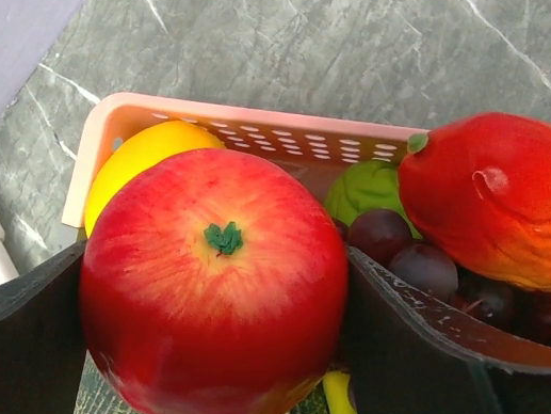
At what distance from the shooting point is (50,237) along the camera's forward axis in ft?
0.977

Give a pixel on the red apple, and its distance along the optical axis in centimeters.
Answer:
(213, 273), 9.4 centimeters

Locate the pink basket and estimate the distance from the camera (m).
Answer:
[248,126], 0.205 m

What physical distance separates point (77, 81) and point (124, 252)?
0.245 m

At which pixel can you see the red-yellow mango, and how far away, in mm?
[527,203], 128 mm

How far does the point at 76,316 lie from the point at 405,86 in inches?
8.99

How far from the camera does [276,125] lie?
7.62 inches

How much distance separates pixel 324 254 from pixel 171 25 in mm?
236

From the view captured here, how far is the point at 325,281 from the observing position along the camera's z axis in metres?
0.105

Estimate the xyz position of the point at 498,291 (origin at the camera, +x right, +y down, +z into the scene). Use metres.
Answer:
(0.070, 0.027, 0.150)

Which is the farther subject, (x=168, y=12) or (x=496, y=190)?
(x=168, y=12)

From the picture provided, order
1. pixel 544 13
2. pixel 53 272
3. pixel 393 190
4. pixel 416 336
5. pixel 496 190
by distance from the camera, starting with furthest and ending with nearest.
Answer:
pixel 544 13 → pixel 393 190 → pixel 496 190 → pixel 53 272 → pixel 416 336

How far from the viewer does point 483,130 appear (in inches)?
5.10

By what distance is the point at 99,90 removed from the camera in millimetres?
296

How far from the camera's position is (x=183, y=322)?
90 millimetres

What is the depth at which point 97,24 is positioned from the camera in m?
0.298

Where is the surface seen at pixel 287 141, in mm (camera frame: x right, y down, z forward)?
(5, -31, 221)

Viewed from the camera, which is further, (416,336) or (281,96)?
(281,96)

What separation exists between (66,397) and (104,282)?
0.077 feet

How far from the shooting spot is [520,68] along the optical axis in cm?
25.5
